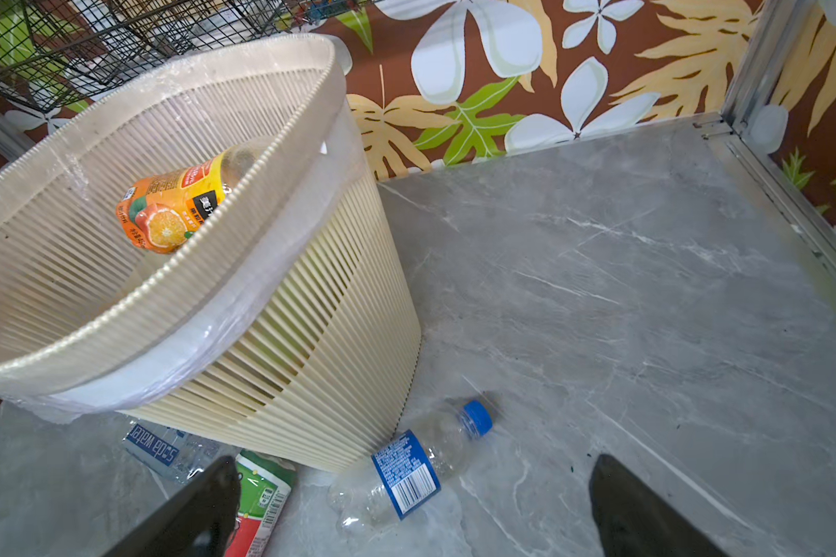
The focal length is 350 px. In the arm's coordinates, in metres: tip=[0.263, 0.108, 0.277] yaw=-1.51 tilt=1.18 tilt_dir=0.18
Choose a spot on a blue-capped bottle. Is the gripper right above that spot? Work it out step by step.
Blue-capped bottle: at (385, 486)
Where the gripper would land: (500, 549)
Error right in the picture ≈ -0.081 m
Error up in the picture ≈ 0.038 m
Picture right, in the arm's axes = (cos(yaw), sin(yaw)) = (cos(-1.51), sin(-1.51)) = (0.061, -0.998)
Picture up, in the arm's axes = (-sin(yaw), cos(yaw)) = (0.998, 0.061)
Move = error right · picture right + error up · picture up = -0.081 · (0.061, -0.998) + 0.038 · (0.998, 0.061) = (0.033, 0.083) m
Goal = tip + move = (0.263, 0.108) + (0.033, 0.083) = (0.296, 0.191) m
Length of the move = √(0.033² + 0.083²) = 0.089 m
Lined up (within 0.02 m)? 0.089 ≥ 0.02, so no
